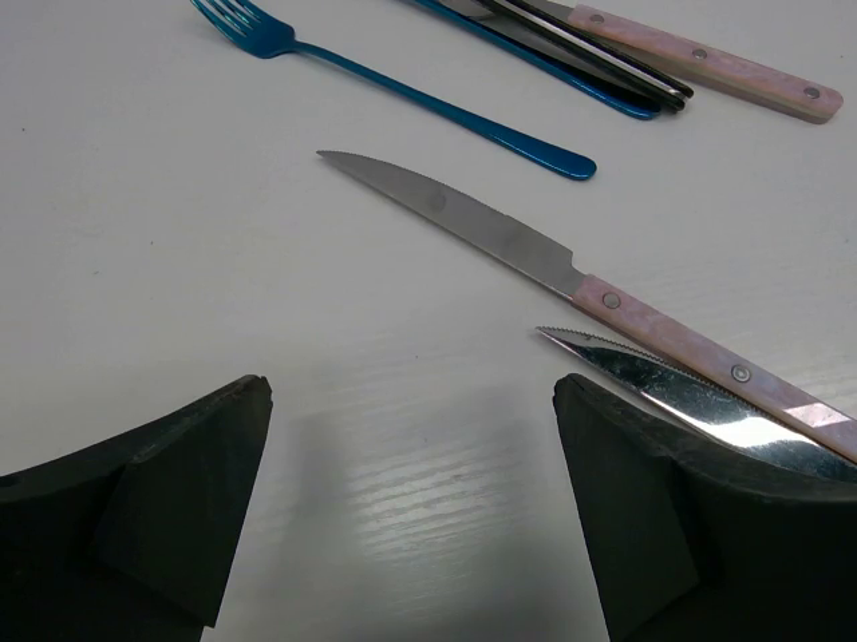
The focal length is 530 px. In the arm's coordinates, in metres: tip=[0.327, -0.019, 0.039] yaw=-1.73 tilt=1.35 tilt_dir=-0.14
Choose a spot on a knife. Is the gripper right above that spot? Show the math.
Knife: pixel (486, 228)
Spot straight below the gripper: (422, 414)
Offset right in the image ≈ 0.024 m
Offset up in the image ≈ 0.070 m
Image right, in the arm's axes = (cos(yaw), sin(yaw)) = (cos(-1.73), sin(-1.73)) = (-0.159, -0.987)
Image up, in the arm's axes = (-sin(yaw), cos(yaw)) = (0.987, -0.159)
Move = offset right × image right + offset up × image up = 0.024 × (-0.159, -0.987) + 0.070 × (0.987, -0.159) = (0.065, -0.035) m
New position = tip + move = (0.327, -0.019) + (0.065, -0.035) = (0.392, -0.054) m
Length of the move = √(0.065² + (-0.035)²) = 0.074 m
Lined up (within 0.02 m)? 0.074 ≥ 0.02, so no
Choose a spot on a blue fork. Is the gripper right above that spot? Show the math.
Blue fork: pixel (257, 32)
Spot straight below the gripper: (422, 414)
Offset right in the image ≈ -0.078 m
Offset up in the image ≈ 0.184 m
Image right, in the arm's axes = (cos(yaw), sin(yaw)) = (cos(-1.73), sin(-1.73)) = (-0.159, -0.987)
Image up, in the arm's axes = (-sin(yaw), cos(yaw)) = (0.987, -0.159)
Move = offset right × image right + offset up × image up = -0.078 × (-0.159, -0.987) + 0.184 × (0.987, -0.159) = (0.194, 0.048) m
New position = tip + move = (0.327, -0.019) + (0.194, 0.048) = (0.521, 0.029) m
Length of the move = √(0.194² + 0.048²) = 0.200 m
Lined up (within 0.02 m)? 0.200 ≥ 0.02, so no
